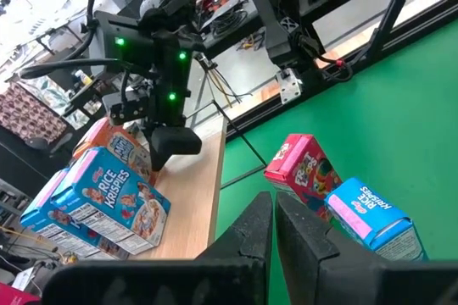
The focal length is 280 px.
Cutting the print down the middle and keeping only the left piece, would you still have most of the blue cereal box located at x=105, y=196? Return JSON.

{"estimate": "yes"}

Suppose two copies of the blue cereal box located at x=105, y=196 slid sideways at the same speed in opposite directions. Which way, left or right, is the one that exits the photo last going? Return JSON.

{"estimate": "right"}

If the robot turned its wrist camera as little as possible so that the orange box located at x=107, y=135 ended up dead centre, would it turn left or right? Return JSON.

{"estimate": "left"}

